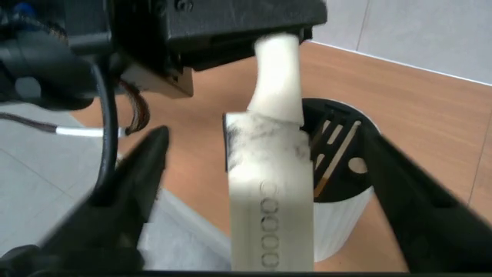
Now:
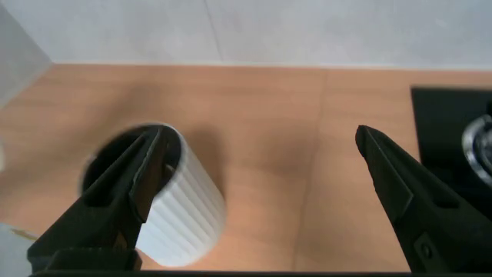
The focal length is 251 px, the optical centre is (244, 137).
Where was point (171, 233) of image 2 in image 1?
[336, 236]
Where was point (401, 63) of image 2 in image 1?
out of view
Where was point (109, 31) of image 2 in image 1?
out of view
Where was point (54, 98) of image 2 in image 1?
hidden
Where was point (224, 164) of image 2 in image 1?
hidden
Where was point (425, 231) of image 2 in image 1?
on the gripper
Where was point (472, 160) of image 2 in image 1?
out of view
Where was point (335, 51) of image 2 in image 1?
out of view
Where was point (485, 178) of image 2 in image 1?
out of view
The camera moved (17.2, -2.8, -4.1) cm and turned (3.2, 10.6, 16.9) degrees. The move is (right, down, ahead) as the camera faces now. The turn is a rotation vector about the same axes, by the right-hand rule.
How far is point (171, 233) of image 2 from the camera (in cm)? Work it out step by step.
In image 1: (336, 236)
Lens distortion: small
Without the rotation = (336, 236) rotated by (-3.2, -10.6, -16.9) degrees = (313, 223)
Disparity in x = 313 − 171 = 142 px
Pixels from centre = 313 − 244 = 69 px
Depth = (focal length × move right − pixels from centre × move ahead) ÷ disparity = (251 × 17.2 − 69 × (-4.1)) ÷ 142 = (4317.2 − (-282.9)) ÷ 142 = 4600.1 ÷ 142 = 32.4 cm
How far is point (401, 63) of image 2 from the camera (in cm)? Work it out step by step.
In image 1: out of view, so can't triangulate
Estimated depth ≈ 60.0 cm
